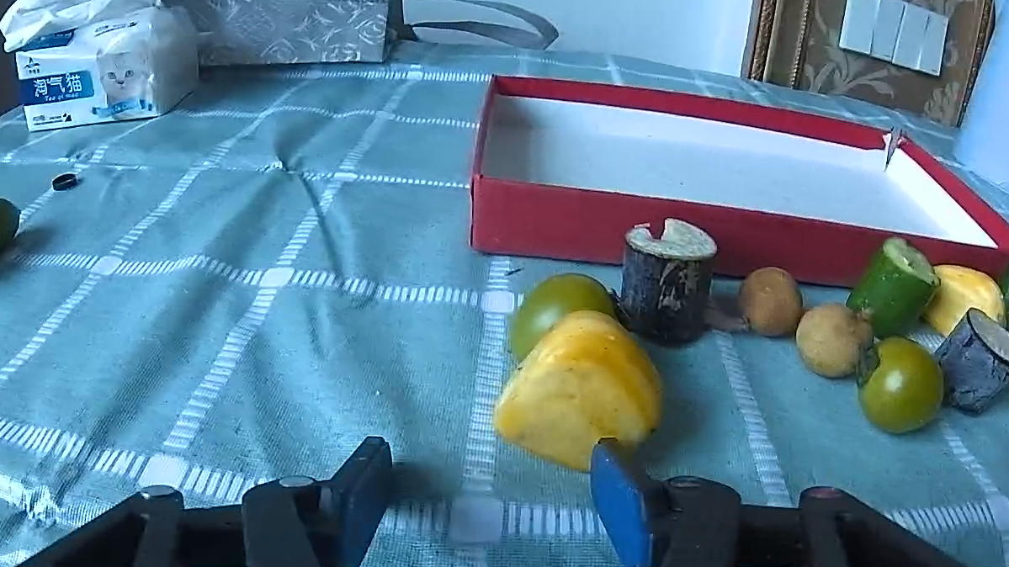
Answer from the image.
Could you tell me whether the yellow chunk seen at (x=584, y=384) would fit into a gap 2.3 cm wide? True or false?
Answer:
false
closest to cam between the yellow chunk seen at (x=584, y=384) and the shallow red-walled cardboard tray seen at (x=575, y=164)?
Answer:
yellow chunk
